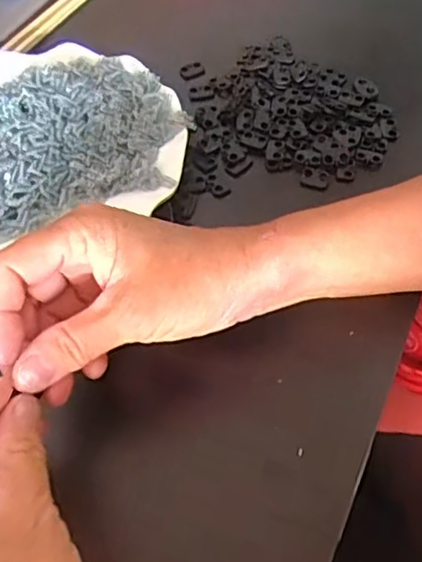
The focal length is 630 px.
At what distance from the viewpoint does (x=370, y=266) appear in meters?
0.307

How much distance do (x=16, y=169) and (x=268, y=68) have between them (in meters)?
0.192

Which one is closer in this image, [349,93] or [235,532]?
[235,532]

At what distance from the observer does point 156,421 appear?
38.8cm

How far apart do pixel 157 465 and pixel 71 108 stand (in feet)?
0.737

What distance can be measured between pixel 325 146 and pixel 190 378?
0.170m

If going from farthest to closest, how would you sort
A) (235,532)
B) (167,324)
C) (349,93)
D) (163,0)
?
(163,0) > (349,93) > (235,532) > (167,324)

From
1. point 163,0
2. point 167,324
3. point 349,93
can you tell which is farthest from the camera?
point 163,0

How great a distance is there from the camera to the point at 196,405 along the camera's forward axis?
1.280ft

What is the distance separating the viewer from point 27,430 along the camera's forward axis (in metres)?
0.276

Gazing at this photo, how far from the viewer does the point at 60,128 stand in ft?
1.318

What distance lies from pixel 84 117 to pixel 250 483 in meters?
0.246

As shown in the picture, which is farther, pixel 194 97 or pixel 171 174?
pixel 194 97

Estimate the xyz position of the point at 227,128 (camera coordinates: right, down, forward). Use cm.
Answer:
(1.1, -10.6, 42.5)

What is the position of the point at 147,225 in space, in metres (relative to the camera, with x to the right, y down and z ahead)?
(-0.029, -0.027, 0.297)

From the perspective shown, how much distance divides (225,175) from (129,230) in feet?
0.446

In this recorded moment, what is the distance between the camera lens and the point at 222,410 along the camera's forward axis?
39.1 cm

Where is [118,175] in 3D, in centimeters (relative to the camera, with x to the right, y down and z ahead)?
(-5.7, -6.6, 39.2)

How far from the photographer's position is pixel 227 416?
0.391m

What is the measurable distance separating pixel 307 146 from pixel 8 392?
0.772 ft

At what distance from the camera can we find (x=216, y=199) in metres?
0.399

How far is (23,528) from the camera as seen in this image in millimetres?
246

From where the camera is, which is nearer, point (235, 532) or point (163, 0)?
point (235, 532)
